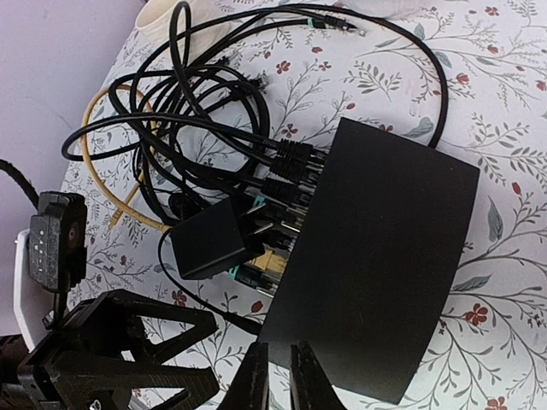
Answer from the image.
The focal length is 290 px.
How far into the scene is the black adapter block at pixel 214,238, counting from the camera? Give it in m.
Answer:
0.161 meters
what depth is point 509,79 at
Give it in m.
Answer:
0.177 meters
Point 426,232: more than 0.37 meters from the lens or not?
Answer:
nope
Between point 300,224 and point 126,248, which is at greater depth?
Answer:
point 126,248
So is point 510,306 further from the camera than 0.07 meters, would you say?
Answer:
yep
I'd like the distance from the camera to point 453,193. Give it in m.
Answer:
0.157 meters
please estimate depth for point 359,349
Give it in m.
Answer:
0.151 meters
